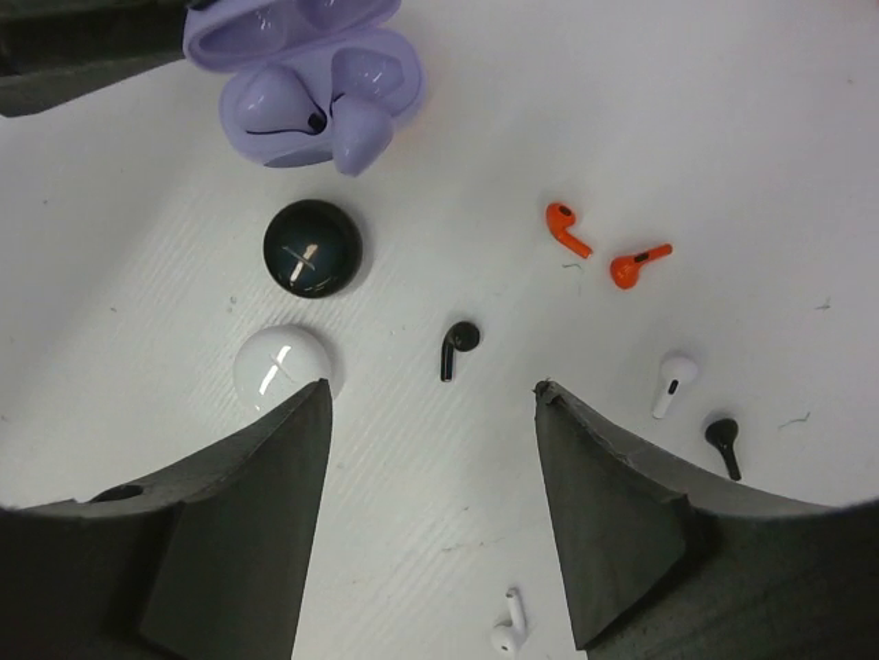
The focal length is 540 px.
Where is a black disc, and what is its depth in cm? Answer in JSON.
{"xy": [313, 248], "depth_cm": 25.8}
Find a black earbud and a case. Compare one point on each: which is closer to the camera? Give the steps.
Black earbud: pixel (466, 336), depth ≈ 26.8 cm
Case: pixel (305, 72), depth ≈ 11.9 cm
Compare the depths: 11.9 < 26.8
Answer: case
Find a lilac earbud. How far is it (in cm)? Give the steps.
Position in the image: (361, 132)
Edges: (360, 173), (364, 101)
Size in pixels = sqrt((364 - 360)^2 + (173 - 101)^2) = 72 px
Physical size ≈ 1.5 cm
Distance from the camera = focal length * physical size / size in pixels = 540 * 1.5 / 72 = 11.2 cm
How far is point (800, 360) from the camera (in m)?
0.264
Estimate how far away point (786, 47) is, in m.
0.255
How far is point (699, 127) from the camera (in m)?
0.260
